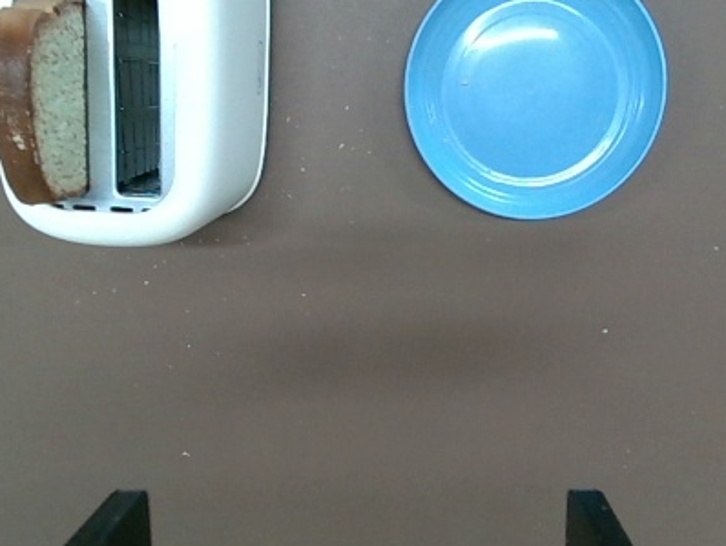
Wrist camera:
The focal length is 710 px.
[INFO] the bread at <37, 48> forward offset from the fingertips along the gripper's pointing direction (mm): 183
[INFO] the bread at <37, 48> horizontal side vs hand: left
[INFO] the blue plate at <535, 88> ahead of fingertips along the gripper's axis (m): 0.40
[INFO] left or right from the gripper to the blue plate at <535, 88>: right
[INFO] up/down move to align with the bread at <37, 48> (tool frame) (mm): up 137
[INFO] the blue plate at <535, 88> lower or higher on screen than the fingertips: higher
